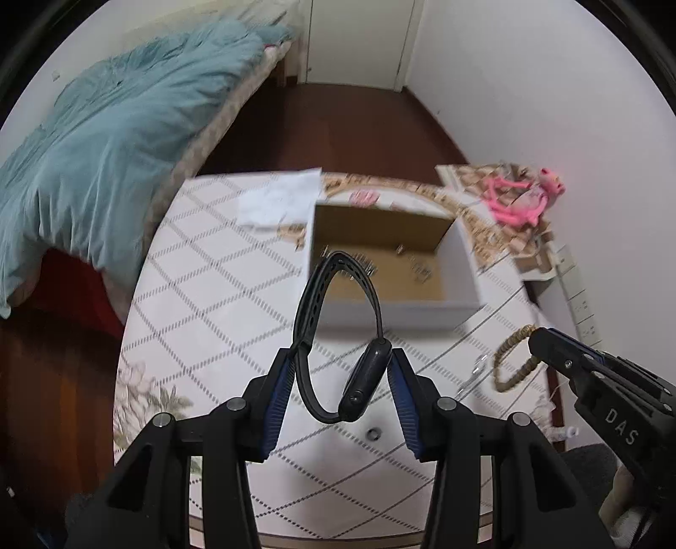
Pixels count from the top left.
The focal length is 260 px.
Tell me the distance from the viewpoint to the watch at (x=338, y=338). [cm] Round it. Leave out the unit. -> 27
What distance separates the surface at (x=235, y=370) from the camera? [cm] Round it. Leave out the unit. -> 24
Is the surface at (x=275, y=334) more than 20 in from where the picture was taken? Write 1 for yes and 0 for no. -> 0
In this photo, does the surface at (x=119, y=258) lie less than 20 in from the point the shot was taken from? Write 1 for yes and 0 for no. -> 1
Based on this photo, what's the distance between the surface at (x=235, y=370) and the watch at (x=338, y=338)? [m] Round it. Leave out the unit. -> 0.12
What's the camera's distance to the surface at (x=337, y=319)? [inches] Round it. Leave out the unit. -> 10
